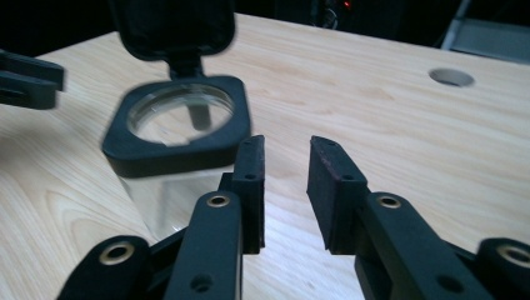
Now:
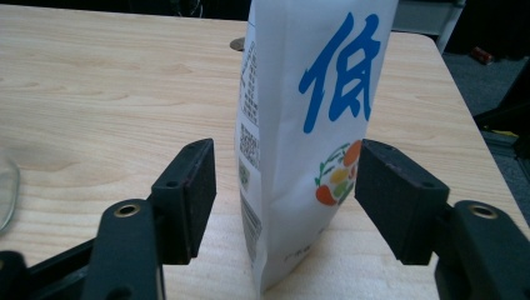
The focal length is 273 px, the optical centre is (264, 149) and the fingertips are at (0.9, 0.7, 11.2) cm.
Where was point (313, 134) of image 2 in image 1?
out of view
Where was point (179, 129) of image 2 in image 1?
[400, 164]
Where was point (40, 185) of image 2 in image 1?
[269, 190]
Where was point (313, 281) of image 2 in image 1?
out of view
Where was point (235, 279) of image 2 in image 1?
out of view
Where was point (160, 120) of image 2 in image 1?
[374, 148]
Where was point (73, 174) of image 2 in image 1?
[295, 186]
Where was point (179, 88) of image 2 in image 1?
[384, 114]
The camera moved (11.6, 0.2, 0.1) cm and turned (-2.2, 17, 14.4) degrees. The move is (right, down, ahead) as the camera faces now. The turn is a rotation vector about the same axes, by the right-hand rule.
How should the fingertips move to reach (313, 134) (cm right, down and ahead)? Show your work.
Same point in image 1: out of view, so can't triangulate
Depth by eye ≈ 10.5 cm
Right of the camera = (x - centre x) * depth / focal length = (313 - 264) * 10.5 / 273 = 1.9 cm
Down from the camera = (y - centre y) * depth / focal length = (134 - 149) * 10.5 / 273 = -0.6 cm
Offset = (right, down, depth) - fingertips = (1.9, -0.6, 10.5) - (0.9, 0.7, 11.2) = (1.0, -1.3, -0.7) cm
Between the fingers? maybe
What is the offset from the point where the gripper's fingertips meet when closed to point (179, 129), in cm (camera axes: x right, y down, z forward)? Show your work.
Same point in image 1: (400, 164)
Lens distortion: small
With the camera's turn undone = (400, 164) rotated by (2.2, -17, -14.4) degrees = (309, 131)
Parallax in x = 309 - 179 = 130 px
Pixels from centre = 309 - 264 = 45 px
Depth = (focal length * move right - pixels from centre * move ahead) / parallax = (273 * 11.6 - 45 * 0.1) / 130 = (3166.8 - 4.5) / 130 = 3162.3 / 130 = 24.3 cm
Right of the camera = (x - centre x) * depth / focal length = (179 - 264) * 24.3 / 273 = -7.6 cm
Down from the camera = (y - centre y) * depth / focal length = (129 - 149) * 24.3 / 273 = -1.8 cm
Offset = (right, down, depth) - fingertips = (-7.6, -1.8, 24.3) - (0.9, 0.7, 11.2) = (-8.5, -2.5, 13.1) cm
Between the fingers? no
